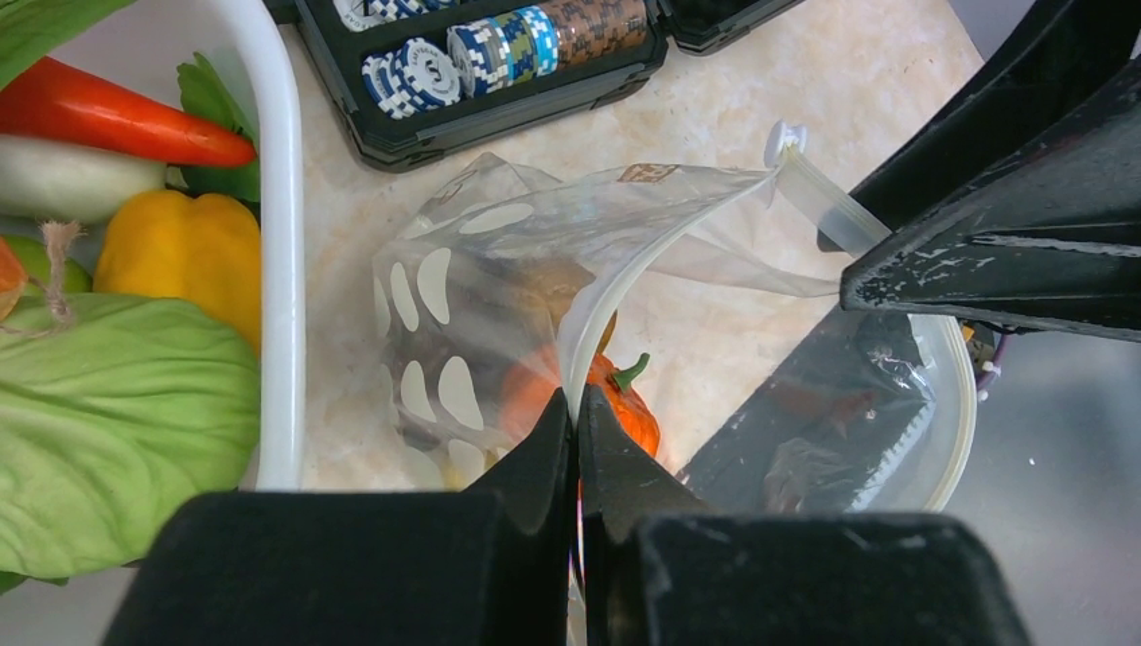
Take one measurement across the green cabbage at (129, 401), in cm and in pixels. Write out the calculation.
Real size: about 8.7 cm
Edges: (129, 296), (129, 560)
Size in the image = 560 - 296 = 264 px
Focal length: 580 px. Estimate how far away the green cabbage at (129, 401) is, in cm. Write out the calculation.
Distance from the camera = focal length * real size / size in the image = 580 * 8.7 / 264 = 19.1 cm
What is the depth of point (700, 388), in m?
0.420
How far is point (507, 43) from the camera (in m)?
0.321
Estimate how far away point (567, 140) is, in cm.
40.3
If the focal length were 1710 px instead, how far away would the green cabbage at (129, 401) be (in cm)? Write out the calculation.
Distance from the camera = focal length * real size / size in the image = 1710 * 8.7 / 264 = 56.4 cm
